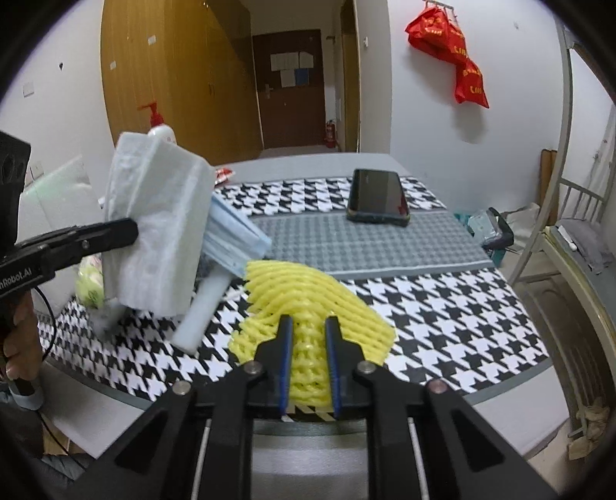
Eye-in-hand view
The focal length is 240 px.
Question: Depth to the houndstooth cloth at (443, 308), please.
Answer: That's 17.1 cm.

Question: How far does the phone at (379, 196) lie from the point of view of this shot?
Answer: The phone at (379, 196) sits about 30.1 cm away.

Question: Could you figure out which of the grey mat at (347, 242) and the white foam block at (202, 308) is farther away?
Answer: It would be the grey mat.

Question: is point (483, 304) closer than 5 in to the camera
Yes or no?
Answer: No

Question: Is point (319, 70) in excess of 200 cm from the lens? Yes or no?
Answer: Yes

